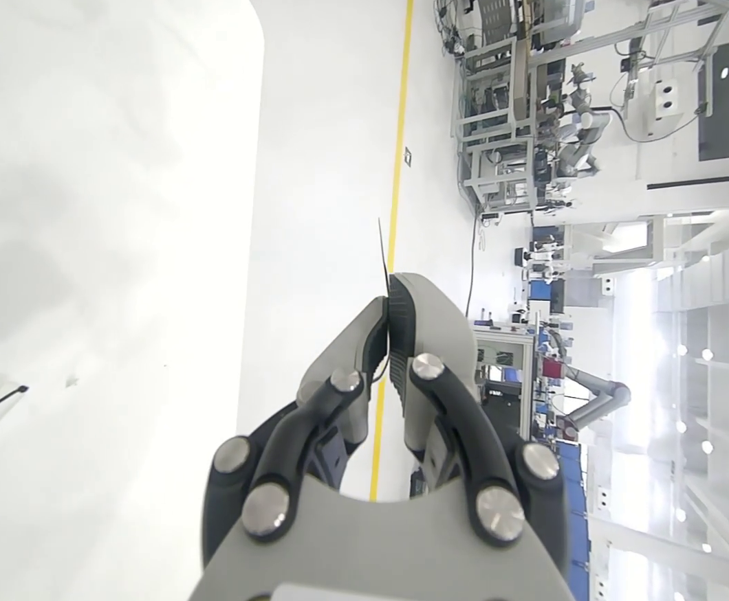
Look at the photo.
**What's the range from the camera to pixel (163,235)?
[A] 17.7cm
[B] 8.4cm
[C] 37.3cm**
C

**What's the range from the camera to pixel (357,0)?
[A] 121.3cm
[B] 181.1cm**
B

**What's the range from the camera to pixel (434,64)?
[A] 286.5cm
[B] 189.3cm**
A

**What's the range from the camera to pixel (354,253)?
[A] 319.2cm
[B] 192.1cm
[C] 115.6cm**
B

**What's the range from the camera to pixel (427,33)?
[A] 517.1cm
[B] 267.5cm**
B

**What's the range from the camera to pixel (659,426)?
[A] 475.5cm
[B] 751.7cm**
A

